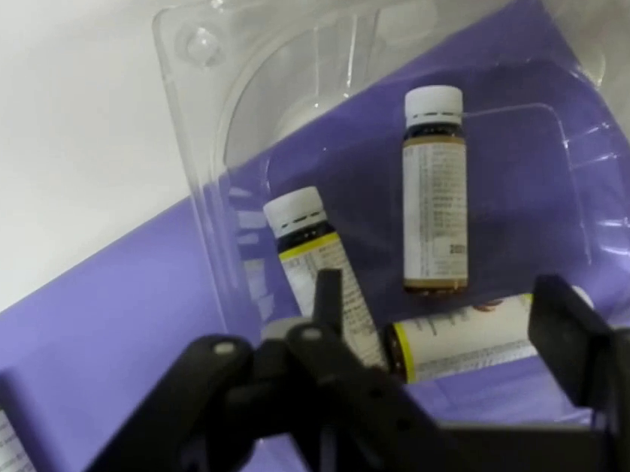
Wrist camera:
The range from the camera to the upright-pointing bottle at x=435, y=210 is 20 cm.
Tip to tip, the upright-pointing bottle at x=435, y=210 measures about 8 cm.
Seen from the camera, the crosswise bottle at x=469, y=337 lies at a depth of 20 cm.
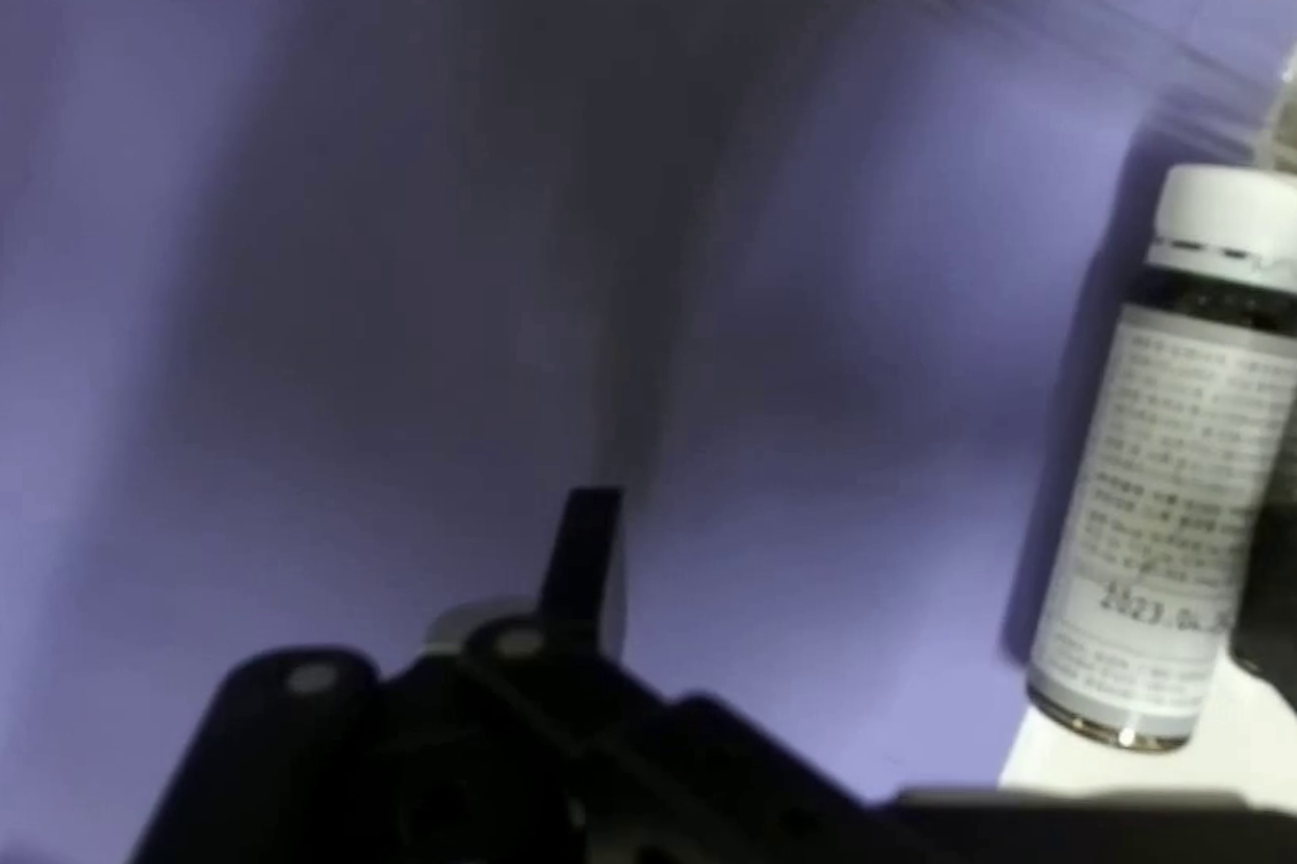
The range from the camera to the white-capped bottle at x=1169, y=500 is 16 cm.
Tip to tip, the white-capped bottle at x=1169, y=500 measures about 8 cm.
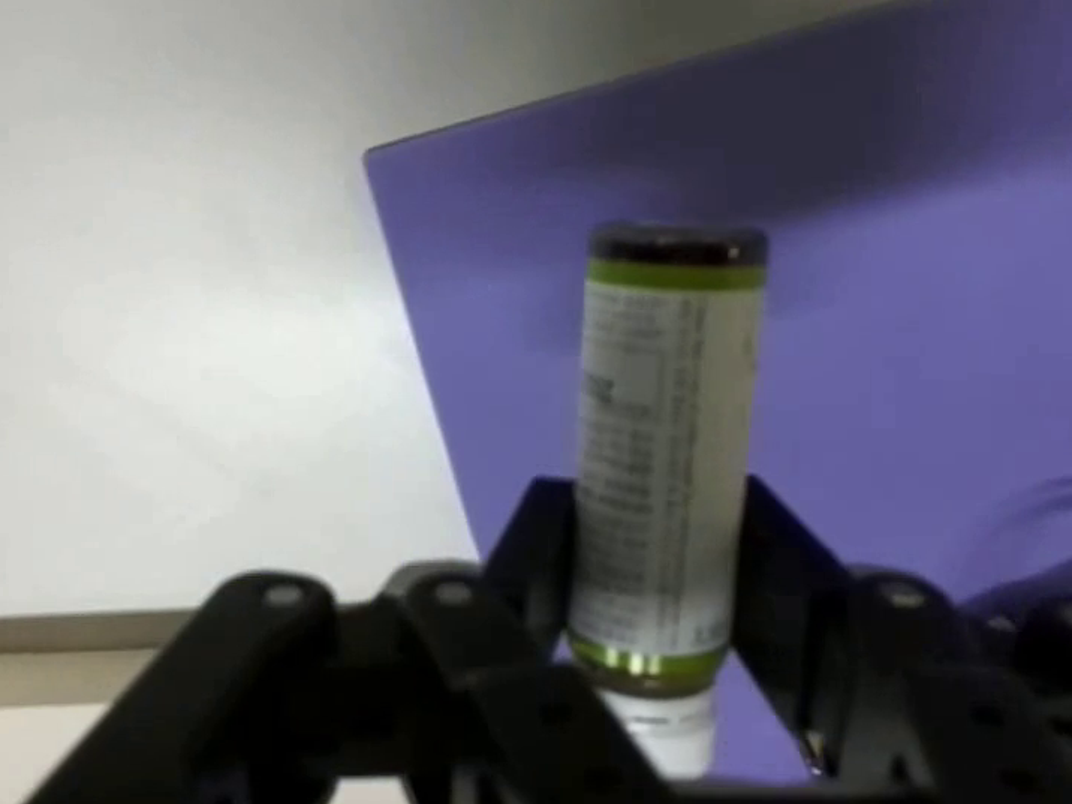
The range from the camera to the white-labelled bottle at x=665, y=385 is 15 cm.
